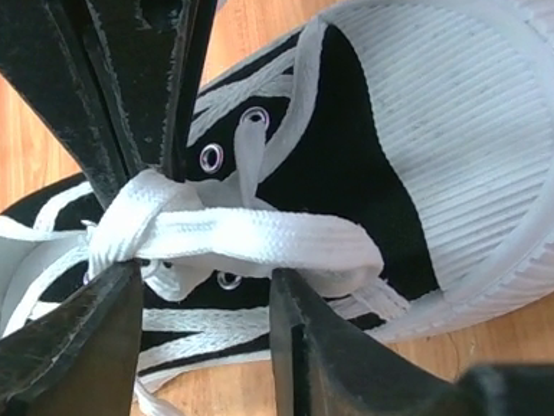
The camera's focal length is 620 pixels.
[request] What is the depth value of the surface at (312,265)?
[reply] around 11.7 centimeters
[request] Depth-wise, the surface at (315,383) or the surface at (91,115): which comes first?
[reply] the surface at (315,383)
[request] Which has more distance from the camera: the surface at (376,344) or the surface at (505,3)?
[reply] the surface at (505,3)
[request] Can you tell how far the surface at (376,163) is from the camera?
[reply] around 14.6 centimeters
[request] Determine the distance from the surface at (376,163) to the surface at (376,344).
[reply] around 6.1 centimeters
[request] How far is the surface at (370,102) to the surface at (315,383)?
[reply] around 8.5 centimeters
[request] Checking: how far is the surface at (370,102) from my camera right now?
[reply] around 14.8 centimeters
